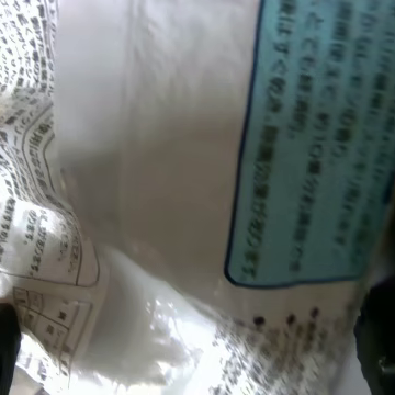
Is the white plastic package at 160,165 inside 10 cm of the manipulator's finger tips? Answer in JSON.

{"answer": true}

